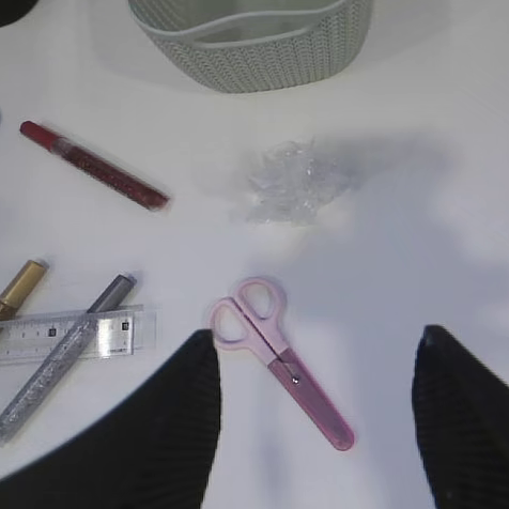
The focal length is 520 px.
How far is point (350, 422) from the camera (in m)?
0.324
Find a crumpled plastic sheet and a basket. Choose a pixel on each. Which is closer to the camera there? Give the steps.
Crumpled plastic sheet: at (290, 183), depth ≈ 37.1 cm
Basket: at (253, 44), depth ≈ 31.6 cm
Depths: 31.6 < 37.1
Closer: basket
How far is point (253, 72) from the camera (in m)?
0.354
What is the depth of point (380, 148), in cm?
37.0
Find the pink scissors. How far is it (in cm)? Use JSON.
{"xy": [282, 363], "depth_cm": 33.4}
